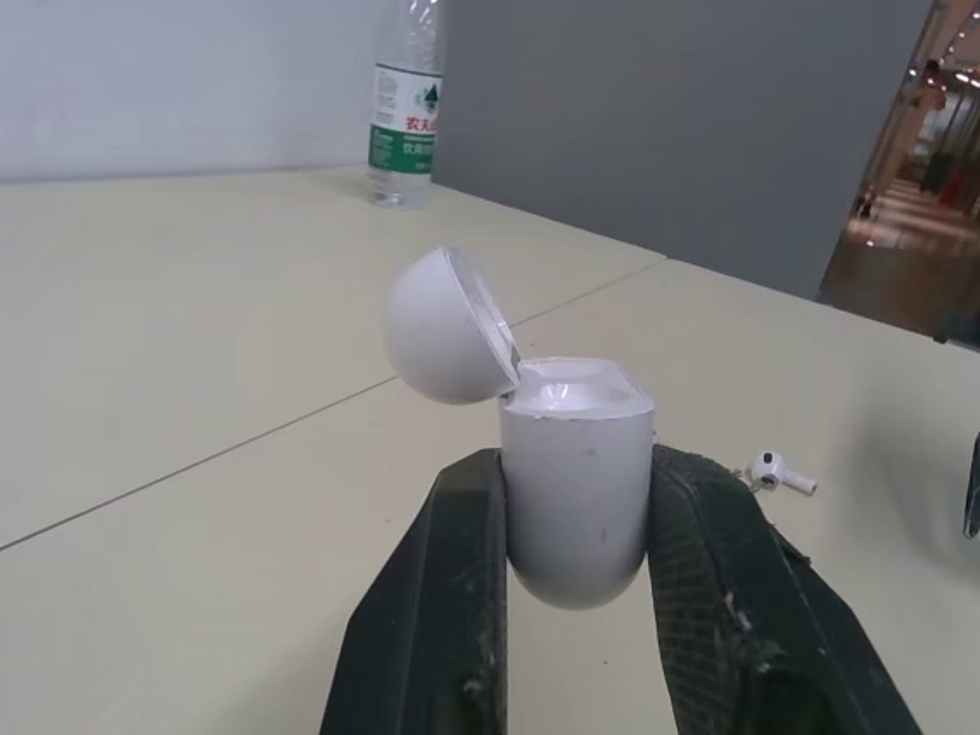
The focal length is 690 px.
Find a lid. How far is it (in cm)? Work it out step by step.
Location: (448, 338)
Edge pixels: (408, 268), (480, 400)
Size in the image = sqrt((480 - 408)^2 + (400 - 268)^2) = 150 px
Physical size ≈ 1.9 cm
Distance from the camera = focal length * physical size / size in the image = 690 * 1.9 / 150 = 8.7 cm
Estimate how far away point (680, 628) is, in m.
0.07
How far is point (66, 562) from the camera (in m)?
0.21
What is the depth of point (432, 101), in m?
0.64
